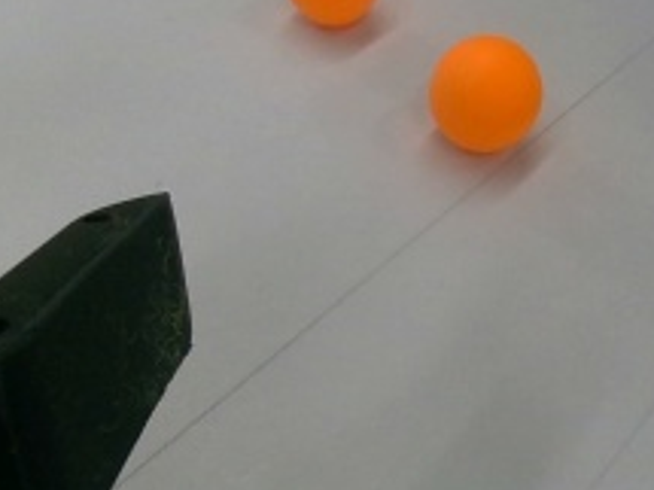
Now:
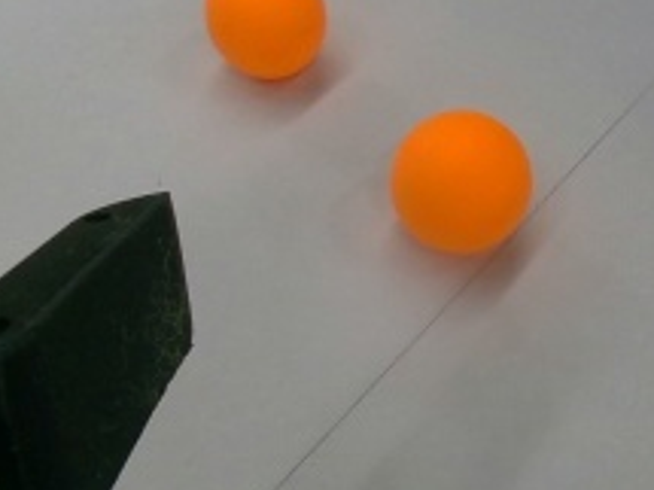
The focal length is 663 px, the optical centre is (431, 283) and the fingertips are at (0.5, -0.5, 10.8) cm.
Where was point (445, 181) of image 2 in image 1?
[473, 83]
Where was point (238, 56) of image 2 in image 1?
[307, 6]
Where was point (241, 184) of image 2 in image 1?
[304, 103]
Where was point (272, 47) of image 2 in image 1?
out of view
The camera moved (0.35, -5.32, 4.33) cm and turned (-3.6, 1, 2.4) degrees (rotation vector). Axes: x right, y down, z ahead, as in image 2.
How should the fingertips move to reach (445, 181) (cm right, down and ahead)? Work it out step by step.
Match in image 1: (473, 83)
Lens distortion: small
Corrected for the turn = (473, 83) rotated by (3.6, -1, -2.4) degrees = (453, 35)
Shift in y = 35 - 181 = -146 px
Pixels from centre = 35 - 283 = -248 px
Depth = (focal length × move down - pixels from centre × move ahead) / shift = (663 × (-5.32) - (-248) × 4.33) / (-146) = (-3527.16 - (-1073.84)) / (-146) = -2453.32 / (-146) = 16.8 cm
Right of the camera = (x - centre x) × depth / focal length = (445 - 431) × 16.8 / 663 = 0.4 cm
Down from the camera = (y - centre y) × depth / focal length = (181 - 283) × 16.8 / 663 = -2.6 cm
From the fingertips = (right, down, depth) - fingertips = (0.4, -2.6, 16.8) - (0.5, -0.5, 10.8) = (-0.1, -2.1, 6.0) cm
Would the fingertips close on that exact spot? no
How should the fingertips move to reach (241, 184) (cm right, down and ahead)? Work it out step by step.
Match in image 1: (304, 103)
Lens distortion: small
Corrected for the turn = (304, 103) rotated by (3.6, -1, -2.4) degrees = (281, 63)
Shift in y = 63 - 184 = -121 px
Pixels from centre = 63 - 283 = -220 px
Depth = (focal length × move down - pixels from centre × move ahead) / shift = (663 × (-5.32) - (-220) × 4.33) / (-121) = (-3527.16 - (-952.6)) / (-121) = -2574.56 / (-121) = 21.3 cm
Right of the camera = (x - centre x) × depth / focal length = (241 - 431) × 21.3 / 663 = -6.1 cm
Down from the camera = (y - centre y) × depth / focal length = (184 - 283) × 21.3 / 663 = -3.2 cm
From the fingertips = (right, down, depth) - fingertips = (-6.1, -3.2, 21.3) - (0.5, -0.5, 10.8) = (-6.6, -2.7, 10.5) cm
Would the fingertips close on that exact spot? no
